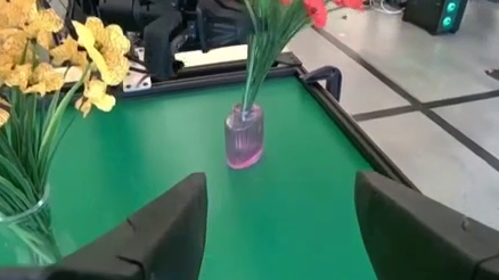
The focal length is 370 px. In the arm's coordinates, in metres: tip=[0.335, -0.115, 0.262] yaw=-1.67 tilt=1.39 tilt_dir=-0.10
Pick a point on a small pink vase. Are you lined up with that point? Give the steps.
Small pink vase: pixel (244, 139)
Where the gripper would land, going straight down: below the picture
Error right in the picture ≈ -0.005 m
Error up in the picture ≈ 0.335 m
Picture right, in the arm's axes = (cos(yaw), sin(yaw)) = (cos(-1.67), sin(-1.67)) = (-0.099, -0.995)
Picture up, in the arm's axes = (-sin(yaw), cos(yaw)) = (0.995, -0.099)
Move = error right · picture right + error up · picture up = -0.005 · (-0.099, -0.995) + 0.335 · (0.995, -0.099) = (0.334, -0.028) m
New position = tip + move = (0.335, -0.115) + (0.334, -0.028) = (0.669, -0.143) m
Distance to move = √(0.334² + (-0.028)²) = 0.335 m
Lined up (within 0.02 m)? 0.335 ≥ 0.02, so no
